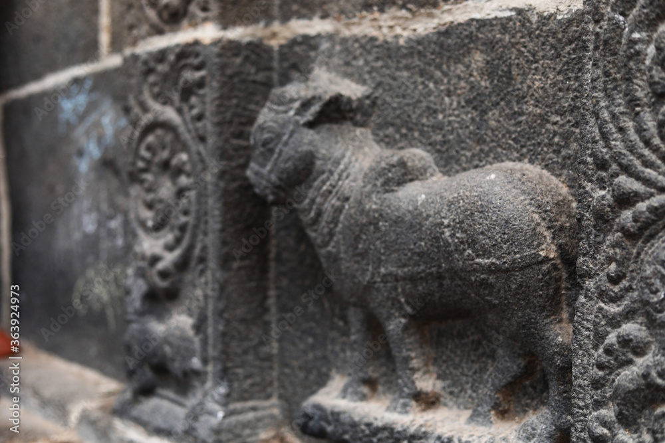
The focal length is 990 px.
For this image, determine the depth of the vertical carved column near column 167, row 236.
A: 104.5 cm B: 207.4 cm
-> A
Report the depth value at the small carved figure near column 425, row 239.
A: 82.5 cm B: 204.3 cm C: 129.8 cm
-> A
What's the length of the vector from the small carved figure near column 425, row 239 to the vertical carved column near column 167, row 236?
A: 13.3 cm B: 33.4 cm C: 53.0 cm D: 21.1 cm
-> B
What's the distance to the surface at column 281, row 347 from the camera position?
A: 104.0 cm B: 146.7 cm
-> A
Of the surface at column 70, row 184 and the surface at column 332, row 345, which lies nearer to the camera?
A: the surface at column 332, row 345 B: the surface at column 70, row 184
-> A
Camera-to-surface at column 317, row 283 range?
A: 188.9 cm B: 28.0 cm C: 52.9 cm D: 99.9 cm
-> D
How far from the surface at column 317, row 283 is the surface at column 332, row 345?
A: 13.0 cm B: 6.5 cm C: 3.2 cm D: 1.6 cm
-> B
How distant is the surface at column 70, row 184 from the surface at column 281, row 347?
A: 49.7 cm B: 23.7 cm
-> A
